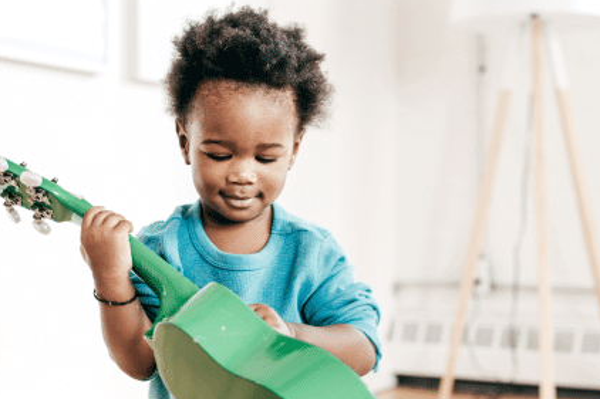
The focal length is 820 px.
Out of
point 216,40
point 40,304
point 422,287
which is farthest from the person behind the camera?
point 422,287

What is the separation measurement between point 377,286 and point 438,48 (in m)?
0.86

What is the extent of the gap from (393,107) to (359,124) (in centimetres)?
28

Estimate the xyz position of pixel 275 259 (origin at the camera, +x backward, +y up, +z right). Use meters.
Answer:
(-0.87, -0.06, -0.03)

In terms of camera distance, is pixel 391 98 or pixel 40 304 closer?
pixel 40 304

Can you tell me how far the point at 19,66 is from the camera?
1.62 m

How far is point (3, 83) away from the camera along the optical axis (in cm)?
159

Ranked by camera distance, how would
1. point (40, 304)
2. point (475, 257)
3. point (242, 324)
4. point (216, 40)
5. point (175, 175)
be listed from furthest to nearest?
1. point (475, 257)
2. point (175, 175)
3. point (40, 304)
4. point (216, 40)
5. point (242, 324)

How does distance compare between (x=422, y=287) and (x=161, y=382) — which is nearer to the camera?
(x=161, y=382)

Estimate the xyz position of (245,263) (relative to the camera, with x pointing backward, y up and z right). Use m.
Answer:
(-0.85, -0.07, -0.06)

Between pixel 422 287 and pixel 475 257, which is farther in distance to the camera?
pixel 422 287

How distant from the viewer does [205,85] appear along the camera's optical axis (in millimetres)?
826

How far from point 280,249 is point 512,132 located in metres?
2.09

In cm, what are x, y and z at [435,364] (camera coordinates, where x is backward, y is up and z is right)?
(-284, -57, 47)

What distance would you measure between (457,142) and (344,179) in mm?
502

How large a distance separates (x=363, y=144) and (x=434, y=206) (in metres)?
0.38

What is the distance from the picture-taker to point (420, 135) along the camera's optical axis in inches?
116

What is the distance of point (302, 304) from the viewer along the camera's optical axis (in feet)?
2.87

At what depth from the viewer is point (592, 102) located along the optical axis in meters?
2.70

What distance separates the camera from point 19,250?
161cm

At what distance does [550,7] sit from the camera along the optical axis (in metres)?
2.15

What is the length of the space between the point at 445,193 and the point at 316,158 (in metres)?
0.65

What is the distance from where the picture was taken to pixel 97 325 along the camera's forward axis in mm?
1761
